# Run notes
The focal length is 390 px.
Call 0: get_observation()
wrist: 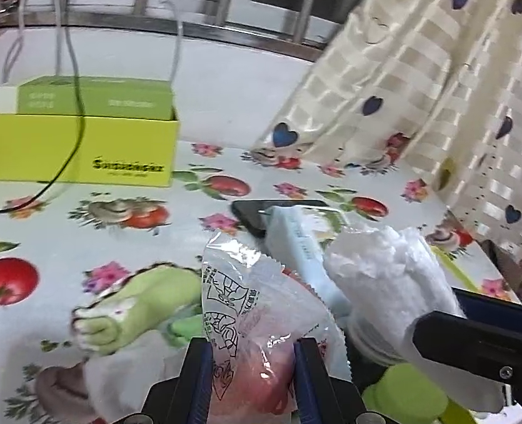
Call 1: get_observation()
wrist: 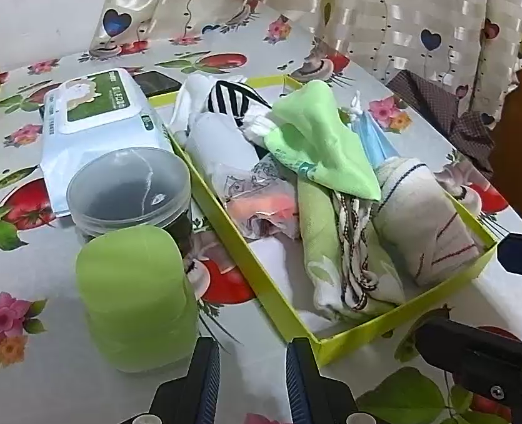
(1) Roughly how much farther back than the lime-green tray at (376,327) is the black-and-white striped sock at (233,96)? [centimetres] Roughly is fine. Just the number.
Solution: 11
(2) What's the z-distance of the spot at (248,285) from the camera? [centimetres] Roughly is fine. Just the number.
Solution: 23
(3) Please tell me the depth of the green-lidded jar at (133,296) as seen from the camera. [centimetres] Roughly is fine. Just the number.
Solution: 15
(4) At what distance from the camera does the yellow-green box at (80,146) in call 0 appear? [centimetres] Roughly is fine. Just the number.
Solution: 45
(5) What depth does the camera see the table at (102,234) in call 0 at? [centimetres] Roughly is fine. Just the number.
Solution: 39
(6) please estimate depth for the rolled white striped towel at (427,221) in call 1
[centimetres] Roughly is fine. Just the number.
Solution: 21
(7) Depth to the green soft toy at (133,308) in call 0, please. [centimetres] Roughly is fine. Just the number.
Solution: 24
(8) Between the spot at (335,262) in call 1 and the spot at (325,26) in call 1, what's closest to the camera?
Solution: spot at (335,262) in call 1
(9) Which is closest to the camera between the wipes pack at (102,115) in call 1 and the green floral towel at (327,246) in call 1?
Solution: green floral towel
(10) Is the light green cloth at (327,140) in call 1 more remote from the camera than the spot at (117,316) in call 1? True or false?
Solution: True.
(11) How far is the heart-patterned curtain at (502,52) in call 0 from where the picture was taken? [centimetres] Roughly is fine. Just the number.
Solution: 63
